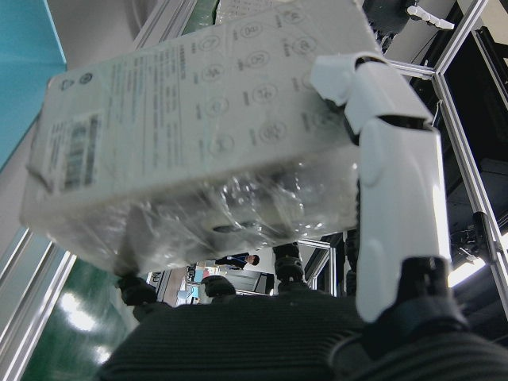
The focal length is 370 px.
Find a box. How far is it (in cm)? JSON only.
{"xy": [191, 148], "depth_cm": 13.8}
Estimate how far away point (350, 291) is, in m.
0.188
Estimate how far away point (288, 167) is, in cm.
13.1
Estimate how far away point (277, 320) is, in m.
0.102
